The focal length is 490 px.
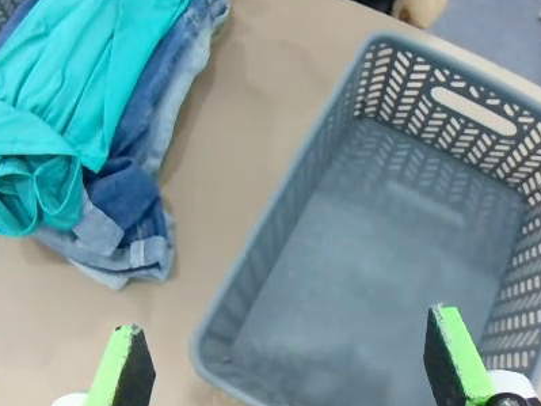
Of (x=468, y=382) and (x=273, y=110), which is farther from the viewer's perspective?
(x=273, y=110)

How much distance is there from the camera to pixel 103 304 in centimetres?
43.1

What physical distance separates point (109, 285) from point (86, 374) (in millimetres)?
85

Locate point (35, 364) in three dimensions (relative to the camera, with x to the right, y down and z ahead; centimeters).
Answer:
(-22.3, 15.0, 41.1)

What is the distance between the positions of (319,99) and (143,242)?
234mm

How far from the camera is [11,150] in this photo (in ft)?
1.075

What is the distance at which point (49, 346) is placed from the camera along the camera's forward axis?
41.7cm

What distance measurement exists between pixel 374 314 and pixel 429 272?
0.065m

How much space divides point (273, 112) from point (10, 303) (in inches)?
12.89

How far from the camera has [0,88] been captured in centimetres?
37.9

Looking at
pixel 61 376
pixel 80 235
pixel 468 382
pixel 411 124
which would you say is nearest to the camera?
pixel 468 382

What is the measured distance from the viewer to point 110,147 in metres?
0.366

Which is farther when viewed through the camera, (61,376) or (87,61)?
(61,376)

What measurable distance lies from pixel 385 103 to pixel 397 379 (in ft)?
0.842

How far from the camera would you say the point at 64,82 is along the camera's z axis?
1.199 feet

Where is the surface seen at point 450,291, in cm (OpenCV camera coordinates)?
(16.5, 8.2, 42.9)

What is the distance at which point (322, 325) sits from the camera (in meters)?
0.420

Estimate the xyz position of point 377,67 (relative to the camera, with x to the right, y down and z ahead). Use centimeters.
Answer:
(9.4, -12.1, 42.0)

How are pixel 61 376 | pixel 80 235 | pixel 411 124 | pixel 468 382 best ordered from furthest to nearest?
pixel 411 124 → pixel 61 376 → pixel 80 235 → pixel 468 382

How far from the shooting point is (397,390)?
399 mm

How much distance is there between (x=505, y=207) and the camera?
0.457 metres

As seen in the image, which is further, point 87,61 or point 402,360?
point 402,360

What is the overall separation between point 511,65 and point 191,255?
5.238 feet
